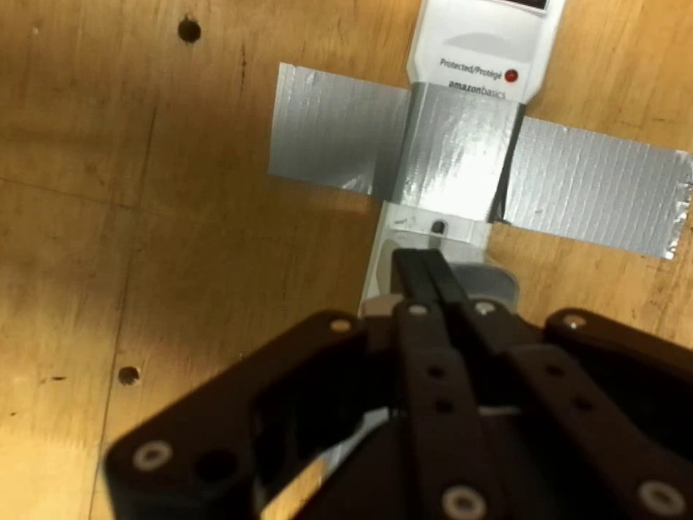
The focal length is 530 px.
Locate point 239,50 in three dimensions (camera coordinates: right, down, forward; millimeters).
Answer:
(-46, -91, 230)

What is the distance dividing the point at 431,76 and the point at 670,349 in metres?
0.135

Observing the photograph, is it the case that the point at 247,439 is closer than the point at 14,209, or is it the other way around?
the point at 247,439

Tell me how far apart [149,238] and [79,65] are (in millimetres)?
80

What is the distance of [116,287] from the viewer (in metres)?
0.249

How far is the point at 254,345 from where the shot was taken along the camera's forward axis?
0.836 ft

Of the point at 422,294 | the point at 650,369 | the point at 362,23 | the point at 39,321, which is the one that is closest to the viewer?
the point at 650,369

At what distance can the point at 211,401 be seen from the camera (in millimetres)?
94

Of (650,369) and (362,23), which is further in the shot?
(362,23)

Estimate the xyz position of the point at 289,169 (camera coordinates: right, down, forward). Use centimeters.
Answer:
(-2.6, -4.1, 23.9)

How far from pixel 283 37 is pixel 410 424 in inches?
7.67

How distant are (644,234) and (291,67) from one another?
0.579ft

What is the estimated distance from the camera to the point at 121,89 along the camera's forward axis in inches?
9.16

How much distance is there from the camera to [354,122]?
0.774 feet

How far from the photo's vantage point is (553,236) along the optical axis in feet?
0.805

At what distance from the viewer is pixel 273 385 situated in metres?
0.098

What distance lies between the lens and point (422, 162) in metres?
0.212

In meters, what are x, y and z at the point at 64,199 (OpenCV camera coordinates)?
(-0.129, -0.028, 0.241)

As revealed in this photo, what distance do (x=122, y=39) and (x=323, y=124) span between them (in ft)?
0.307

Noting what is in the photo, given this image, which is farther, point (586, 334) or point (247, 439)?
point (586, 334)

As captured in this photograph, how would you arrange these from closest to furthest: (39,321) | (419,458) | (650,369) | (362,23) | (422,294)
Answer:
(419,458) < (650,369) < (422,294) < (362,23) < (39,321)

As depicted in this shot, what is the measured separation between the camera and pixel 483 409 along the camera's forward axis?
0.323 feet
